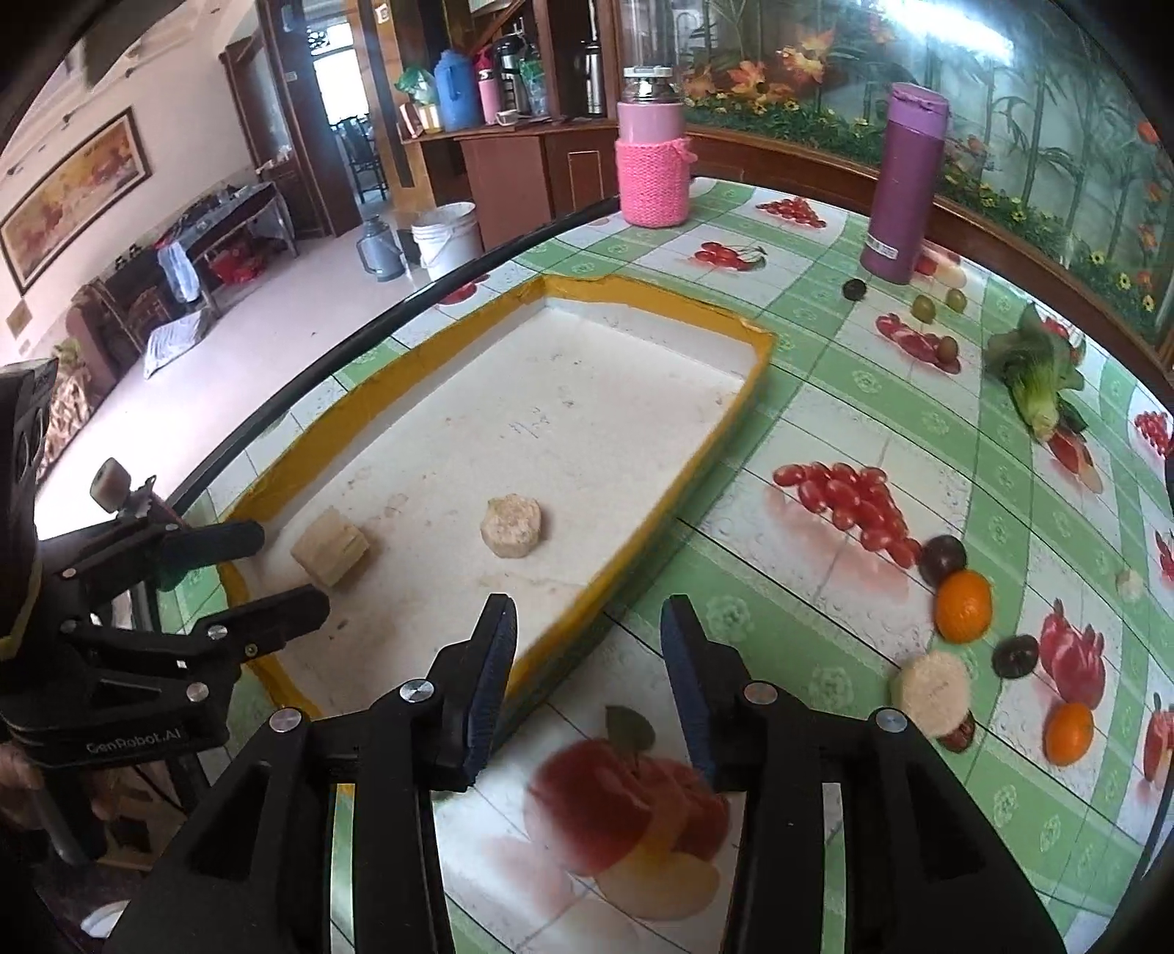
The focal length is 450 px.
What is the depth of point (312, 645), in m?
0.18
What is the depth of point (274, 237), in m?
2.80
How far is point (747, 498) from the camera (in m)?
0.22
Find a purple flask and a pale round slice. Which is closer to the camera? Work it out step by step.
Purple flask: at (882, 243), depth ≈ 32.8 cm
Pale round slice: at (511, 528), depth ≈ 20.2 cm
Comparison: 20.2 < 32.8
Closer to the camera: pale round slice
